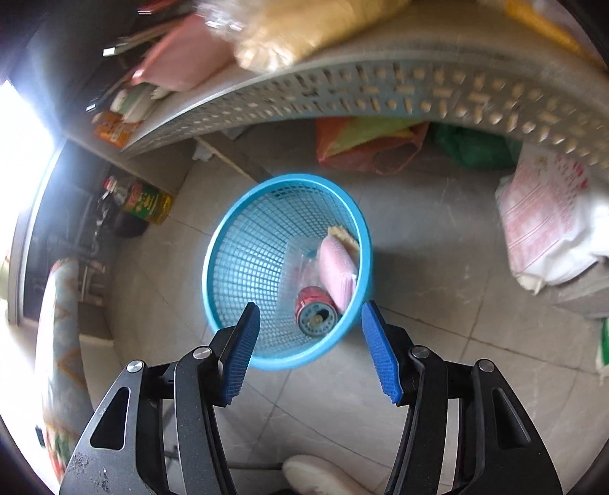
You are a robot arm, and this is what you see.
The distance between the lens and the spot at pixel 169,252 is 785 mm.
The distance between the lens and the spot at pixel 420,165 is 431 mm.
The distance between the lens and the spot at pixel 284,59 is 143 mm.
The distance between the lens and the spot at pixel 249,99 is 196 mm.
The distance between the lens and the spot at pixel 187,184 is 878 mm.
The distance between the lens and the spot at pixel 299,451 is 362 mm.
